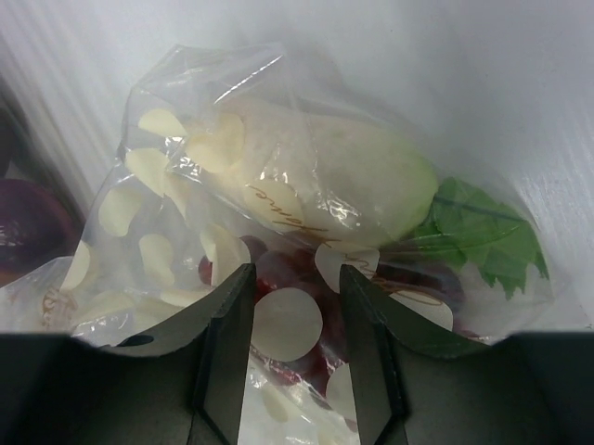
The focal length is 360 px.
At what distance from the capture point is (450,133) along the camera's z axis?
16.8cm

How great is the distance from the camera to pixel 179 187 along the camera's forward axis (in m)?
0.170

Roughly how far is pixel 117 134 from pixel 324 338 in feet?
0.698

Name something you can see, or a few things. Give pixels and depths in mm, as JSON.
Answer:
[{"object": "bag", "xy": [289, 324], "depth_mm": 146}, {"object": "white vegetable", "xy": [357, 177], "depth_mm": 146}]

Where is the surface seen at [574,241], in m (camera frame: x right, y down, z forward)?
(0.119, 0.007, 0.156)

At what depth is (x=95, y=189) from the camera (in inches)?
11.14

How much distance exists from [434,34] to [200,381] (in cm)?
16.7

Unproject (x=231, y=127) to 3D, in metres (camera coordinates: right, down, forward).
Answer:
(-0.030, -0.043, 0.158)

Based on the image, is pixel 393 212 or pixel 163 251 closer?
pixel 393 212

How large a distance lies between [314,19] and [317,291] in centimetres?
13.5

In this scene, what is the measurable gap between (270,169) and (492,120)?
10.0 cm

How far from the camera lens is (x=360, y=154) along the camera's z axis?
0.150m

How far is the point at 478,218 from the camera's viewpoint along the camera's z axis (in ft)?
0.488

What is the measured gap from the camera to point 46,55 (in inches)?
10.67

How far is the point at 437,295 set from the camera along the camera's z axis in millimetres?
144

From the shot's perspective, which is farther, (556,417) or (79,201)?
(79,201)

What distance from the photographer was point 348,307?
0.131 metres

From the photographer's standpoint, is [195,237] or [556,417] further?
[195,237]
